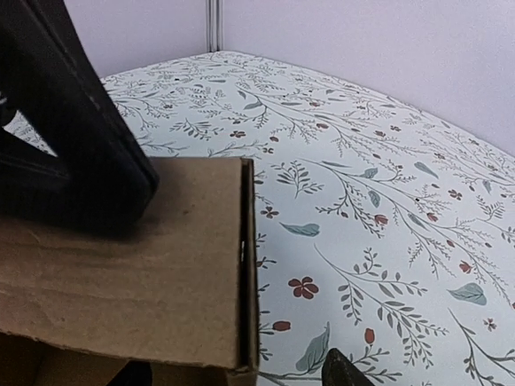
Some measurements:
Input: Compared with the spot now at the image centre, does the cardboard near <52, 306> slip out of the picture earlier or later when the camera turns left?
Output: later
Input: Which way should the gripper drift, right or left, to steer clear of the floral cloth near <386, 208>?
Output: left
